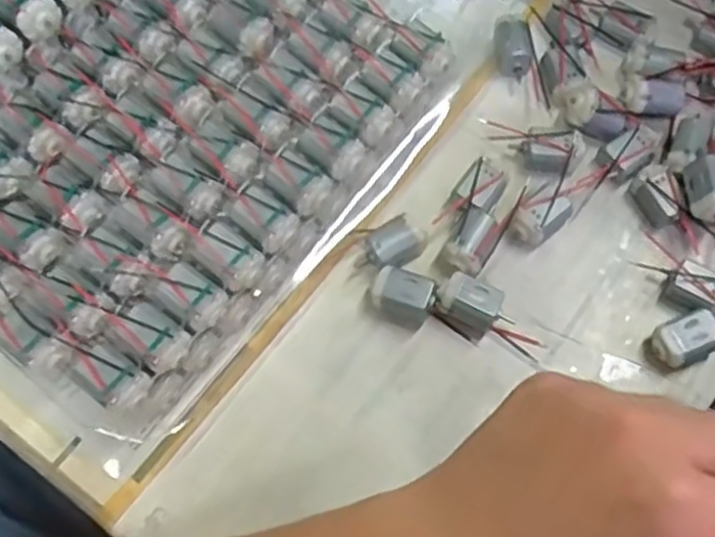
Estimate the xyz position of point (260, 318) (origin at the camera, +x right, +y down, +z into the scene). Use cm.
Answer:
(-4.3, 2.3, 34.1)

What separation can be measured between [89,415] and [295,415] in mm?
87

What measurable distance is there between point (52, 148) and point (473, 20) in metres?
0.215

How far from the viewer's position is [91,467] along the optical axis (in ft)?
1.059

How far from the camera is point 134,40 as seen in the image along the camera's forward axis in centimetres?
35.4

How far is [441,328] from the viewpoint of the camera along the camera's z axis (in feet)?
1.108

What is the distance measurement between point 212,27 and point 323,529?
8.98 inches

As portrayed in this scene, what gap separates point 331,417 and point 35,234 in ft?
0.466

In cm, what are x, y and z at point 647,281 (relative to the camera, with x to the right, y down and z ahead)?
(13.5, 0.6, 34.2)

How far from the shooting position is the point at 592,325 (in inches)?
13.18

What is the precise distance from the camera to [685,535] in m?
0.206

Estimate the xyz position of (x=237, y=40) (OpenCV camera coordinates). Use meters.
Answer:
(-0.054, -0.104, 0.354)

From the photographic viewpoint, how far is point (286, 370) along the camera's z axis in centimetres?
33.3

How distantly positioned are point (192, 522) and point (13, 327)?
0.105 meters

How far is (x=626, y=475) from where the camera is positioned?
0.214m

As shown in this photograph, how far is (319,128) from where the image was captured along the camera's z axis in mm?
332

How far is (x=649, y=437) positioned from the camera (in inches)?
8.70

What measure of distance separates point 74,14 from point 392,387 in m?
0.216

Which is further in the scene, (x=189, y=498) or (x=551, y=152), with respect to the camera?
(x=551, y=152)

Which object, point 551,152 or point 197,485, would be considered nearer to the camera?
point 197,485
